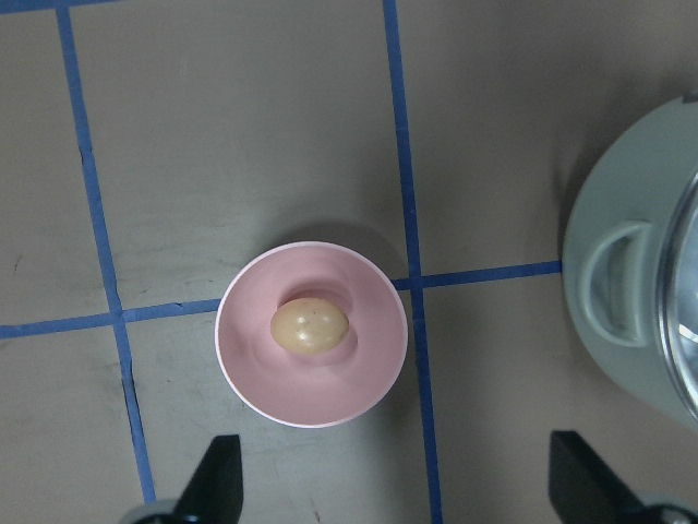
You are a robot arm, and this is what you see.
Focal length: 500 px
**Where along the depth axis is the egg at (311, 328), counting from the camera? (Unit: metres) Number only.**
0.360

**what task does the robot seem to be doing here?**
probably picking the egg-like item from the bowl

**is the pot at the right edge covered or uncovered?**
covered with a glass lid

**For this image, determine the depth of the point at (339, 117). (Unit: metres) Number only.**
0.387

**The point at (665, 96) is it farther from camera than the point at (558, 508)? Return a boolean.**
true

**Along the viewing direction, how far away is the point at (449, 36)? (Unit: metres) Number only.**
0.381

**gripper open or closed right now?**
The gripper is open, with its two fingers wide apart.

